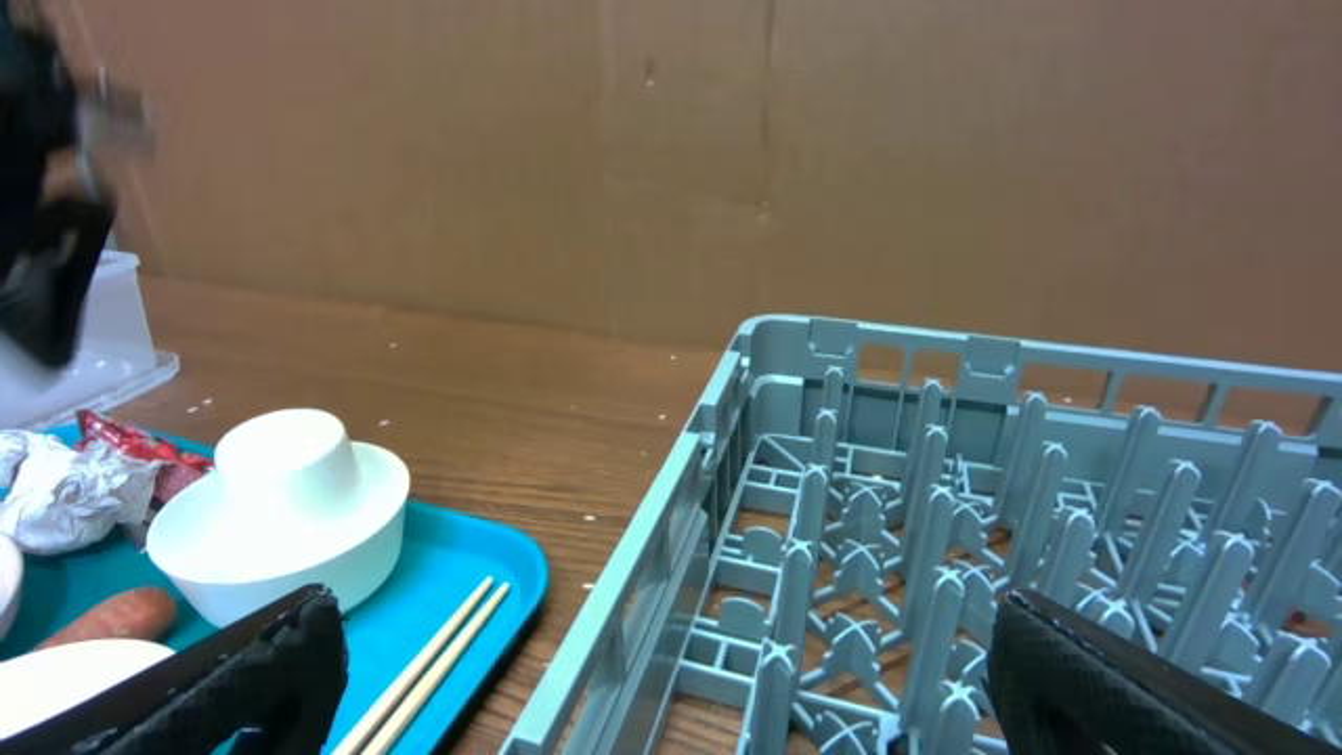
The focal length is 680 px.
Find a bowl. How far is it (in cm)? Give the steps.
Position in the image: (286, 523)
Edge pixels: (217, 465), (367, 595)
Size in the image = sqrt((367 - 217)**2 + (595 - 465)**2) = 198 px
Physical size ~ 9.4 cm
Distance = focal length * physical size / size in the image = 680 * 9.4 / 198 = 32.3 cm
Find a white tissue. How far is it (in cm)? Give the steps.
Position in the image: (80, 491)
Edge pixels: (65, 549), (80, 452)
Size in the image = sqrt((80 - 65)**2 + (549 - 452)**2) = 98 px
Physical size ~ 5.3 cm
Distance = focal length * physical size / size in the image = 680 * 5.3 / 98 = 36.8 cm
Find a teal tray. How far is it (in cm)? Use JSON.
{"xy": [464, 548], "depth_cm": 38.6}
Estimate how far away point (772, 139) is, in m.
0.554
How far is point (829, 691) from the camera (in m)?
0.298
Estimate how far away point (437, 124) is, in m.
0.644
